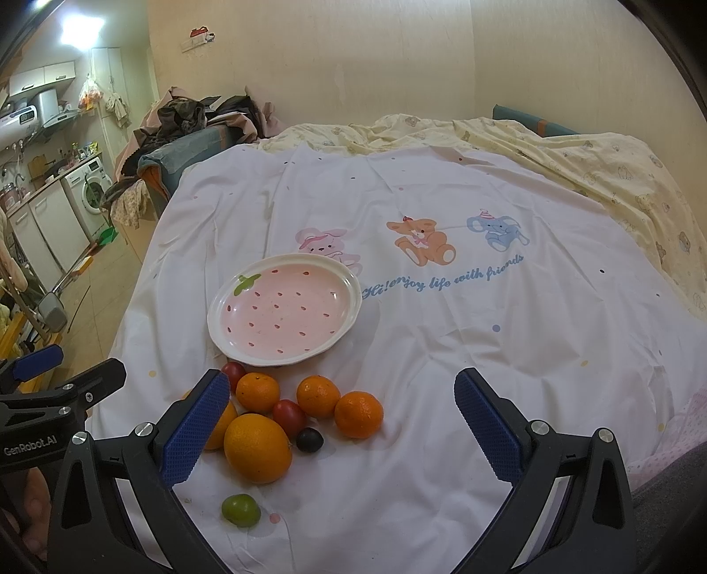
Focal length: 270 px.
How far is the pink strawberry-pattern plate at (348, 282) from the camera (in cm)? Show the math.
Actual span ≈ 19.6 cm
Opposite edges: (208, 327), (361, 293)
Span in the image = √((361 − 208)² + (327 − 293)²) = 157 px
Distance = focal length × actual span ÷ span in the image = 270 × 19.6 ÷ 157 = 33.7 cm
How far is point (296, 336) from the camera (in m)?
0.324
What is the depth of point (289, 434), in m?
0.221
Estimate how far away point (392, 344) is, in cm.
28.9
